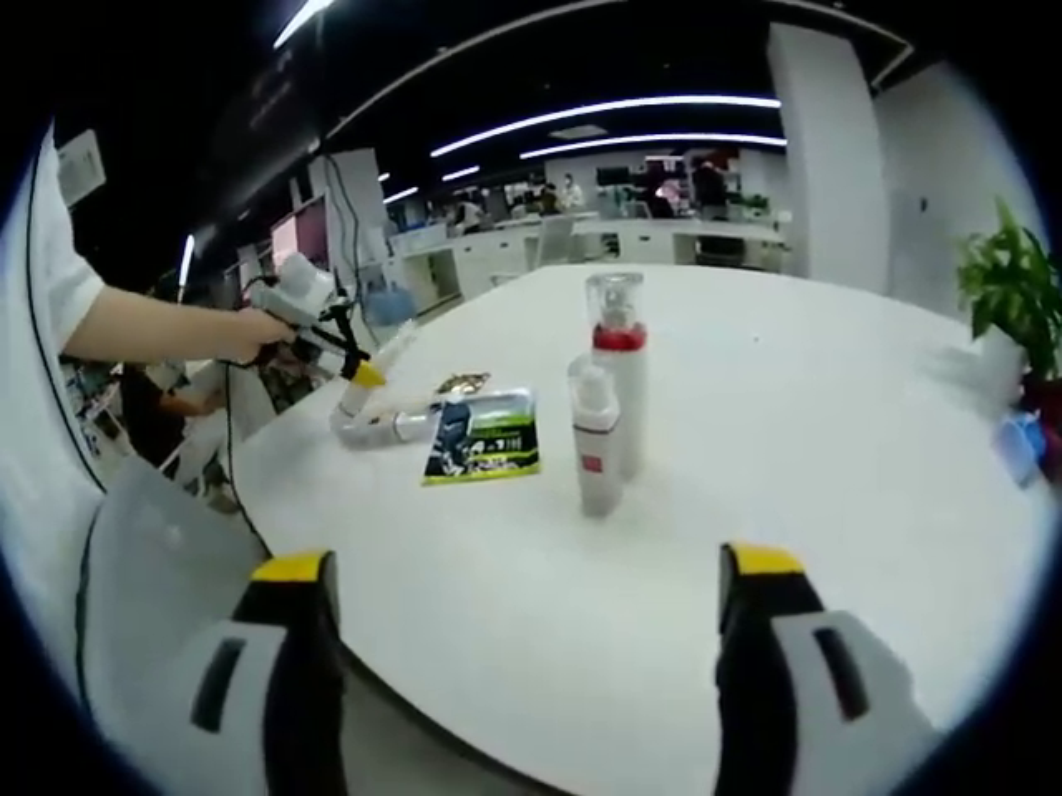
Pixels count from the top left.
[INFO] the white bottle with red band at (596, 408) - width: 3 centimetres
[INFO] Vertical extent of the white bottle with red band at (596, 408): 12 centimetres
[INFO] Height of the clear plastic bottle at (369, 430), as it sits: 3 centimetres
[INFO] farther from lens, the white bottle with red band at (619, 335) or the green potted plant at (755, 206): the green potted plant
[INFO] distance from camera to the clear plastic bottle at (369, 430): 38 centimetres
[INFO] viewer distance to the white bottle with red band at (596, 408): 22 centimetres
